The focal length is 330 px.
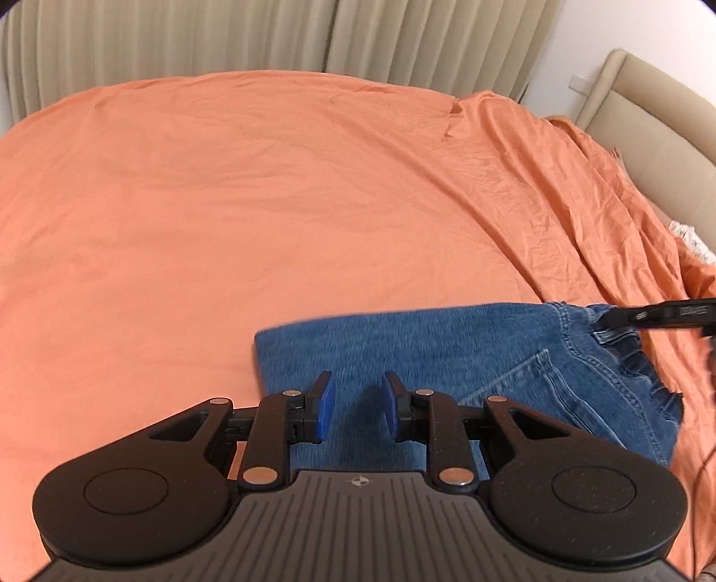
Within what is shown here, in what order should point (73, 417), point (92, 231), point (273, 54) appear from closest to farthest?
point (73, 417), point (92, 231), point (273, 54)

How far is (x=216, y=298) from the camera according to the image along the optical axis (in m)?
0.23

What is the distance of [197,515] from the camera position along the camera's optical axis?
0.05 meters

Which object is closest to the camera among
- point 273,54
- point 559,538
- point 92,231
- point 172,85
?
point 559,538

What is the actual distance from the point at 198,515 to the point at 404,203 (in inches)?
14.06

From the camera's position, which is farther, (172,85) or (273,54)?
(273,54)

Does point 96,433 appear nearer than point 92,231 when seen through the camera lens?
Yes

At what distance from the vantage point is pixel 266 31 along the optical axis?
96.0 centimetres

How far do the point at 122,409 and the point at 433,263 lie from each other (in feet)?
0.90

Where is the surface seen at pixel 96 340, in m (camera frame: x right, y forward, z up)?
(-0.170, 0.176, -0.025)

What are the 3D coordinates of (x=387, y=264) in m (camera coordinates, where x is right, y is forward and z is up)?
(0.031, 0.288, 0.033)

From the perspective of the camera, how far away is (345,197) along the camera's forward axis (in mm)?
342

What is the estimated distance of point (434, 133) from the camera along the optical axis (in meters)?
0.55

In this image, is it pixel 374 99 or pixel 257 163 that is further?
pixel 374 99

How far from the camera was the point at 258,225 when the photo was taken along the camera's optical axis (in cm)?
28.5

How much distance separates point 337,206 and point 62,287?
0.877 feet

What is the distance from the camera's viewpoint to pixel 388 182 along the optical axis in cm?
38.3

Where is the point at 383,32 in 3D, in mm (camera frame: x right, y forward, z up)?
(135, 1066, 1126)

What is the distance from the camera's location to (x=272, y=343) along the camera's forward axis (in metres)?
0.20

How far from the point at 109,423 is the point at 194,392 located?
2.29 inches

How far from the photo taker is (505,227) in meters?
0.38

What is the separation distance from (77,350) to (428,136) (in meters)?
0.58

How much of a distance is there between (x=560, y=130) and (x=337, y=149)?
2.346ft
